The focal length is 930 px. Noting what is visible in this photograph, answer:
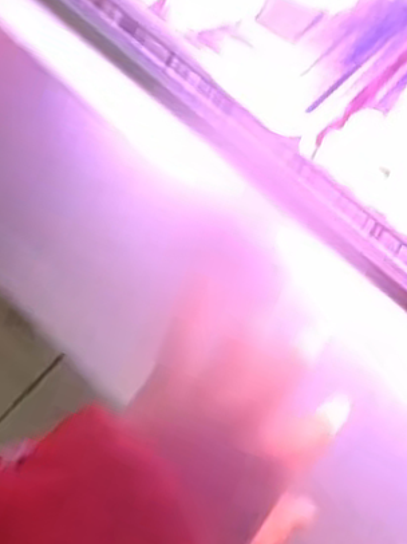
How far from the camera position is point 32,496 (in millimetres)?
397

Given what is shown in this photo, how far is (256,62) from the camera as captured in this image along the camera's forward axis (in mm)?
1002

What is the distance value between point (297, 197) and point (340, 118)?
0.966ft

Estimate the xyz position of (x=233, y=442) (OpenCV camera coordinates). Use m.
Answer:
(0.015, 0.081, 0.450)

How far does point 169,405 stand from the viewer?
0.454m

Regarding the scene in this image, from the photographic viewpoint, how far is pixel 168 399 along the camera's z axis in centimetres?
45.6

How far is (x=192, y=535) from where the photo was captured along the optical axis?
0.423 m

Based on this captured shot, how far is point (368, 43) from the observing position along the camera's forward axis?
99.4 centimetres

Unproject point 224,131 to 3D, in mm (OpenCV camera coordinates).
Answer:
(16, -106, 697)

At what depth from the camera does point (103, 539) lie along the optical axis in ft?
1.312

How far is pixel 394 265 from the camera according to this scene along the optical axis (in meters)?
0.654

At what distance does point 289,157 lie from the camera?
2.232 ft

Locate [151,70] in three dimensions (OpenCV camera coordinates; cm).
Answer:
(-3.9, -15.3, 70.0)
